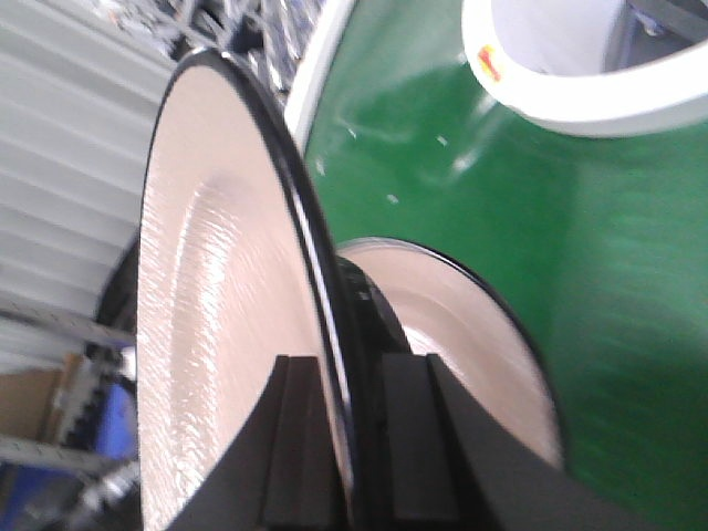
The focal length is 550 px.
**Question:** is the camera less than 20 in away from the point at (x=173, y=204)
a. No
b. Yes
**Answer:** b

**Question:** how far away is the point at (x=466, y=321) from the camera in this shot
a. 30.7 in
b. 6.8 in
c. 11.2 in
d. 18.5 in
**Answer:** c

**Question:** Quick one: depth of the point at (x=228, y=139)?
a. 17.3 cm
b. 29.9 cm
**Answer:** a

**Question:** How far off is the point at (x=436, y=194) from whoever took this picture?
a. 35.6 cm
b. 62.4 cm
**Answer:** b

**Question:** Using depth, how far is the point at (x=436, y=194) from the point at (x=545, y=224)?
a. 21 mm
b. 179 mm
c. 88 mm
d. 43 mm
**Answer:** b

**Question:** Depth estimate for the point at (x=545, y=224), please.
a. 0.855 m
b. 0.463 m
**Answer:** b

